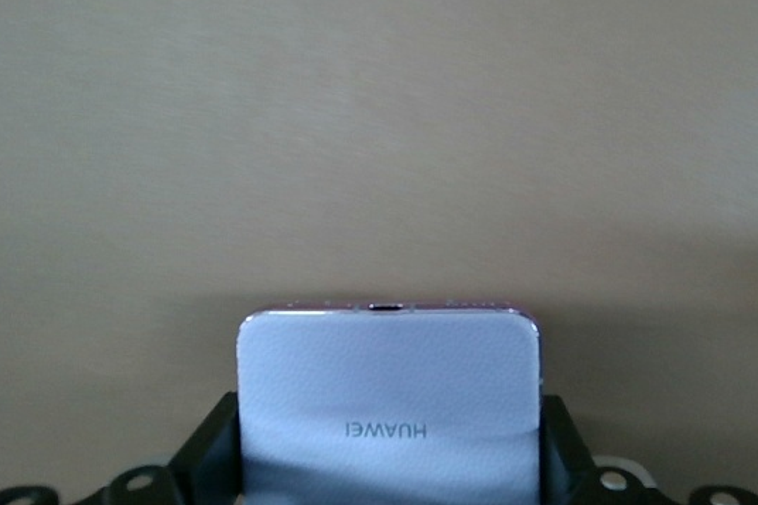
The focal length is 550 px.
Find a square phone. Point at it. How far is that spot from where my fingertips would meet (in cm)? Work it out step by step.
Where the fingertips would meet: at (392, 412), depth ≈ 16.4 cm
Square phone: at (389, 418), depth ≈ 12.9 cm
Forward = object depth - fingertip depth = 12.9 - 16.4 = -3.5 cm
Right of the fingertips ≈ 0.1 cm
Down from the fingertips ≈ -1.2 cm
Distance = √(forward² + right² + down²) = √((-3.5)² + 0.1² + (-1.2)²) = 3.7 cm
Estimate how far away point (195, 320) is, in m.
0.185
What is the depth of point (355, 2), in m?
0.188
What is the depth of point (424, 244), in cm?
18.9
